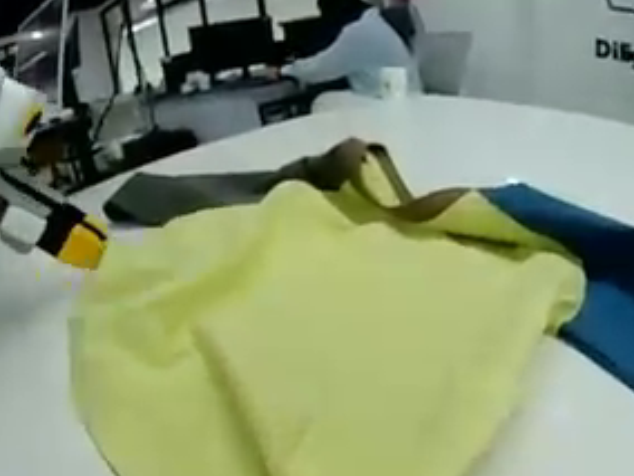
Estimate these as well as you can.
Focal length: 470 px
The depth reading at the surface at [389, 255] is 297 millimeters.
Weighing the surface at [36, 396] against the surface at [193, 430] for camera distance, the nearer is the surface at [193, 430].
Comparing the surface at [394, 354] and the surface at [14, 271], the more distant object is the surface at [14, 271].
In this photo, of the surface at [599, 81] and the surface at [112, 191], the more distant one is the surface at [599, 81].
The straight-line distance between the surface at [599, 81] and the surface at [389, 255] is 2575 millimeters.
